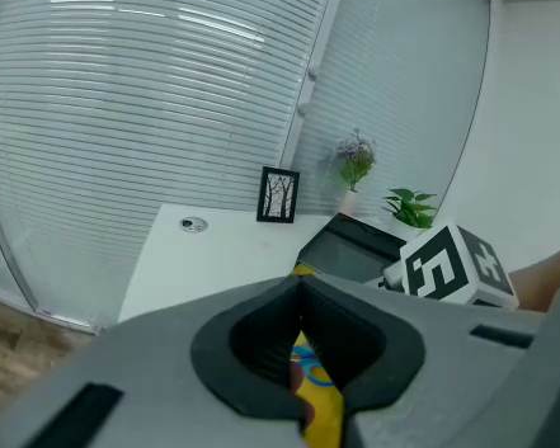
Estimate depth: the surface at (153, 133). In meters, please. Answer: I'd say 0.412 m.
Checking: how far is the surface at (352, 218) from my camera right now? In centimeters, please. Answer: Looks like 50.8 cm.
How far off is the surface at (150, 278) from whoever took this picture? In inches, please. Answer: Around 11.6 in.
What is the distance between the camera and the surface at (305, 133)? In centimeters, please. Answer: The camera is 53.3 cm from the surface at (305, 133).
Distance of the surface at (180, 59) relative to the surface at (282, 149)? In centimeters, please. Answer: Around 36.6 cm, point to point.
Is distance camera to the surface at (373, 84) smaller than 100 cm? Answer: Yes
